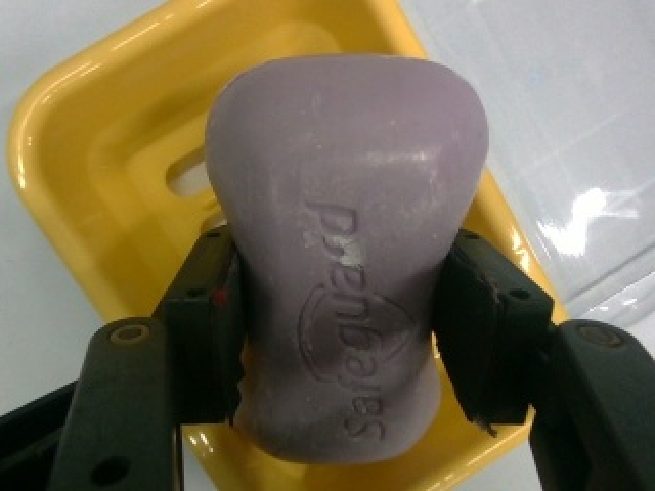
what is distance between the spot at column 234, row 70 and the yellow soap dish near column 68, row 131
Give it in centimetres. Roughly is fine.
4 centimeters
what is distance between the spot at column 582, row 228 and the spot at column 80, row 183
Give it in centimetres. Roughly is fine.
15 centimeters
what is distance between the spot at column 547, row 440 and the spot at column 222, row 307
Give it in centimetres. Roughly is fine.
6 centimeters
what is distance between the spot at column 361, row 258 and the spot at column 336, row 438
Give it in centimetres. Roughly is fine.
4 centimeters
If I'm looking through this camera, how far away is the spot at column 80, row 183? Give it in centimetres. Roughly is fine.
10 centimeters
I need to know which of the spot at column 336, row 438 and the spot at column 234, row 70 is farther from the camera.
the spot at column 234, row 70
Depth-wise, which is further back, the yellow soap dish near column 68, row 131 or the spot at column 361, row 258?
the yellow soap dish near column 68, row 131
